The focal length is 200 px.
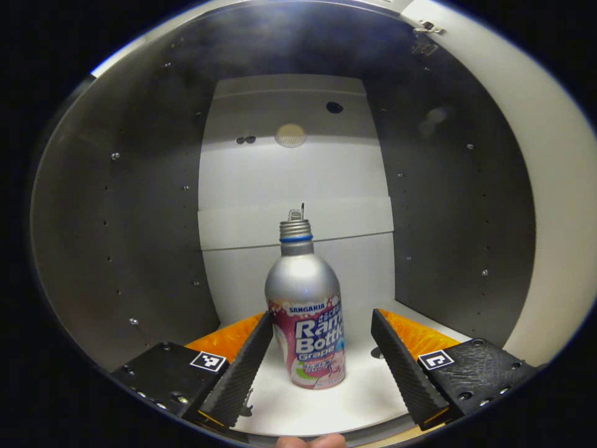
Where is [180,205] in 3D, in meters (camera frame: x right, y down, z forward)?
(-0.169, -0.030, 0.246)

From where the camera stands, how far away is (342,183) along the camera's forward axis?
0.32 metres

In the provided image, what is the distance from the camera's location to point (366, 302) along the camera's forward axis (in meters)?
0.31

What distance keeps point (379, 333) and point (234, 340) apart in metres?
0.10

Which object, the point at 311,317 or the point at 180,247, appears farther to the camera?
the point at 180,247

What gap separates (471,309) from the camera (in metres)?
0.14

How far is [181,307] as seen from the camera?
0.20 meters

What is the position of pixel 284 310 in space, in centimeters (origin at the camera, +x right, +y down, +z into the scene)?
(-1.1, 6.6, 12.2)

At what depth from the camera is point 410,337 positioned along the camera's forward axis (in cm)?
8.5

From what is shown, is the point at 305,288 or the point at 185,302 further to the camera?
the point at 185,302

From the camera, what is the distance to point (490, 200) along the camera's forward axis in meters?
0.12

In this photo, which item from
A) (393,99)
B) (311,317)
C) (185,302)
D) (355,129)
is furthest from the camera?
(355,129)

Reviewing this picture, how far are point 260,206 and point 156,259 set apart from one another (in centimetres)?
17.8

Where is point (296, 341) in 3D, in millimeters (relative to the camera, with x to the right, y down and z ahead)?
(-4, 96, 120)

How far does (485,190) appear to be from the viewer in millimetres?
124

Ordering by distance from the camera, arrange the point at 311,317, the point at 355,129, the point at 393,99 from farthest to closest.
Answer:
the point at 355,129 → the point at 393,99 → the point at 311,317

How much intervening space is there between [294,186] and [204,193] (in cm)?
14.9

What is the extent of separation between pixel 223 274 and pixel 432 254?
1.020 feet

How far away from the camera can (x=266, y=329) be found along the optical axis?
0.12m

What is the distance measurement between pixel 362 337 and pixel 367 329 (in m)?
0.02

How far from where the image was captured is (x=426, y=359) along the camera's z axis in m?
0.06

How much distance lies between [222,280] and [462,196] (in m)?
0.35

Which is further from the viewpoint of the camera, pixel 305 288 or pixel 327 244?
pixel 327 244
